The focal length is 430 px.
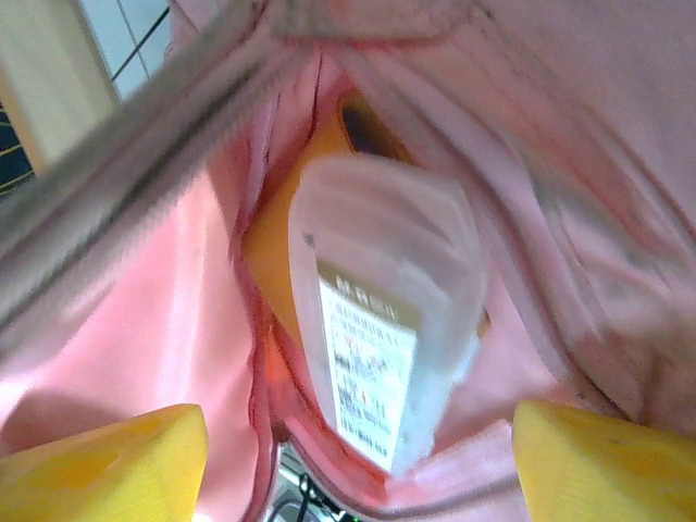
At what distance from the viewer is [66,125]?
1.801 feet

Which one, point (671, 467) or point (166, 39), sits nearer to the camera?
point (671, 467)

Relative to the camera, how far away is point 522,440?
0.088 meters

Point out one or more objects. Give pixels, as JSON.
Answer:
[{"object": "orange-brown book", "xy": [272, 261]}, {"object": "printed label", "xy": [375, 370]}]

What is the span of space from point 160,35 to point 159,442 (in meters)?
0.433

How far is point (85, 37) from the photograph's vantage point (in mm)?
551

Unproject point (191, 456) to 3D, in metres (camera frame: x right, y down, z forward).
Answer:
(-0.032, 0.039, 0.087)

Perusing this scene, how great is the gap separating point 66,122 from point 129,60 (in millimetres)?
153

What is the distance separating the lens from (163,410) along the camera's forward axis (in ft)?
0.281

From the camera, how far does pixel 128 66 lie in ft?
1.563

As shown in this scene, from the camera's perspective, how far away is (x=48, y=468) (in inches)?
2.63

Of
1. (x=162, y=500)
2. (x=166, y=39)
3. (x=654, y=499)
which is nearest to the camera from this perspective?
(x=654, y=499)

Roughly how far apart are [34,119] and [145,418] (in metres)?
0.605

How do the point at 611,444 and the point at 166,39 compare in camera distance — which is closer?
the point at 611,444

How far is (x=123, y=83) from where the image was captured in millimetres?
504

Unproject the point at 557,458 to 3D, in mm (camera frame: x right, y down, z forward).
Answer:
(36, 33, 73)

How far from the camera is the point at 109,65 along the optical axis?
1.677 feet

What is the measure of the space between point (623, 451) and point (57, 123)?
665 millimetres
